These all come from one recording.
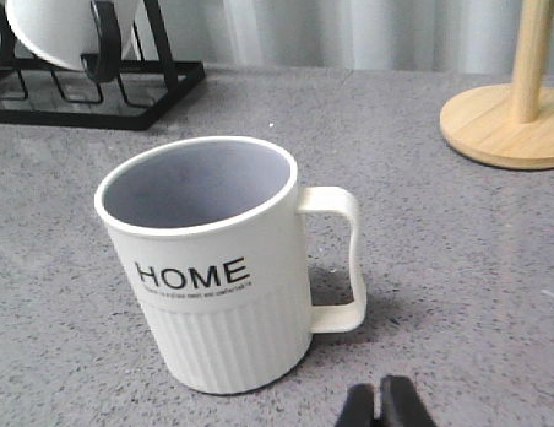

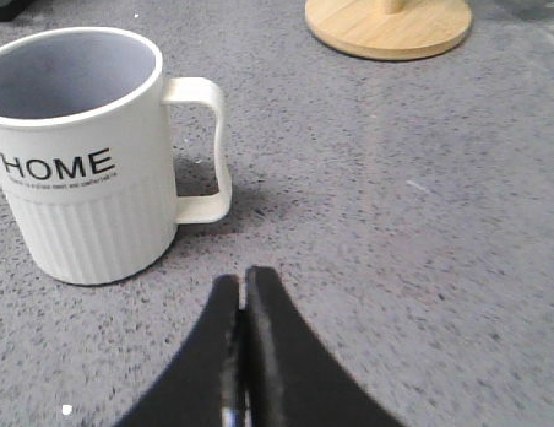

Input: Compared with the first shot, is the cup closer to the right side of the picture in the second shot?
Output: no
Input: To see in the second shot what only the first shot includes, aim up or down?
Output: up
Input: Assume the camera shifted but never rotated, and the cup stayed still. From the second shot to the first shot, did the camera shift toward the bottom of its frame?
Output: no
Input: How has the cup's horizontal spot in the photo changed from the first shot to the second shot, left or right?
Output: left
